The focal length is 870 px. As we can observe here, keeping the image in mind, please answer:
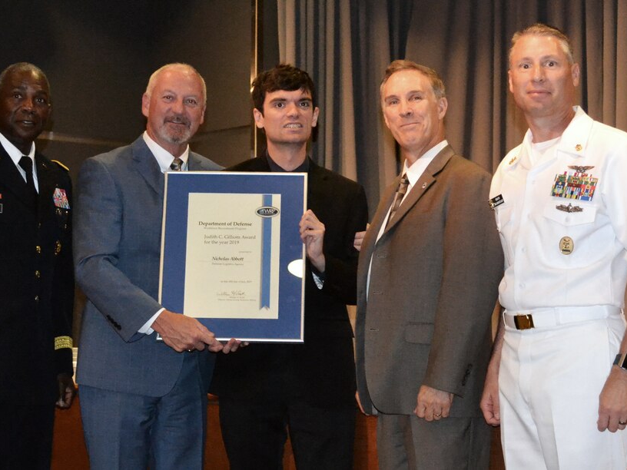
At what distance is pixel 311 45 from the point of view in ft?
17.0

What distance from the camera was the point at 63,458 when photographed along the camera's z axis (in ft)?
13.6

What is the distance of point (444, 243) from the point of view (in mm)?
2631

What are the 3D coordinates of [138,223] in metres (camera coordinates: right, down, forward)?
(-0.58, -0.04, 2.84)

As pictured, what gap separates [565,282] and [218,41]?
134 inches

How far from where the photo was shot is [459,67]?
4.86 meters

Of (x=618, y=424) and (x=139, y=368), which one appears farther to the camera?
(x=139, y=368)

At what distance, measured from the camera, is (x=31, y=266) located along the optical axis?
109 inches

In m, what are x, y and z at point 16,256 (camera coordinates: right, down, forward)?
(-0.95, 0.07, 2.75)

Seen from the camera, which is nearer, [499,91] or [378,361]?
[378,361]

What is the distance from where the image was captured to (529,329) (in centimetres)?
245

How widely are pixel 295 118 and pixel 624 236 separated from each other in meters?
1.19

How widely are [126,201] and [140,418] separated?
0.71 metres

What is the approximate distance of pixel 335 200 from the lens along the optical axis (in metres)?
3.04

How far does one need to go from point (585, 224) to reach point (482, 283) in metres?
0.36

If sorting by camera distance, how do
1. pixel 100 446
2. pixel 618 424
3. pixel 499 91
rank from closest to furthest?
1. pixel 618 424
2. pixel 100 446
3. pixel 499 91

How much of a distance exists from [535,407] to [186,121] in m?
1.50

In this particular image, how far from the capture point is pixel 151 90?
3065 millimetres

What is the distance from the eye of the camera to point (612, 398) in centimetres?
226

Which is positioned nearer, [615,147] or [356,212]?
[615,147]

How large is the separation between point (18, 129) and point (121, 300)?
27.0 inches

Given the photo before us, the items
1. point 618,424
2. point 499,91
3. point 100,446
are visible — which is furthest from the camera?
point 499,91

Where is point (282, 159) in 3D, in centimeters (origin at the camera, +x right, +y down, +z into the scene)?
(-11, -27, 306)
